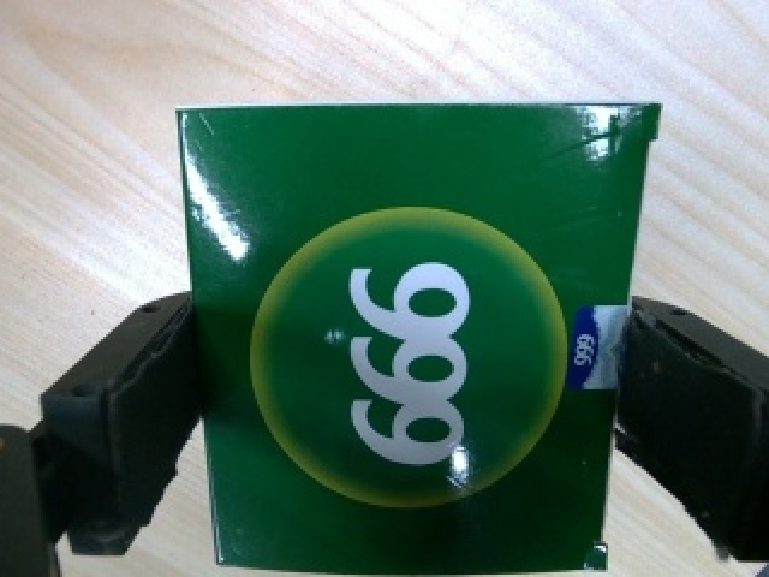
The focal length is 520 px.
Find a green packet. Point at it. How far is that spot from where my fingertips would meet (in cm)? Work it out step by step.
Where the fingertips would meet: at (398, 318), depth ~ 11.2 cm
Green packet: at (412, 232), depth ~ 8.1 cm
Forward = object depth - fingertip depth = 8.1 - 11.2 = -3.1 cm
Right of the fingertips ~ 0.0 cm
Down from the fingertips ~ -1.5 cm
Straight-line distance = sqrt(forward**2 + right**2 + down**2) = sqrt((-3.1)**2 + 0.0**2 + (-1.5)**2) = 3.4 cm
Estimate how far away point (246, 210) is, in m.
0.082
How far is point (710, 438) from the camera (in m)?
0.070
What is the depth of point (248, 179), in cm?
8.0
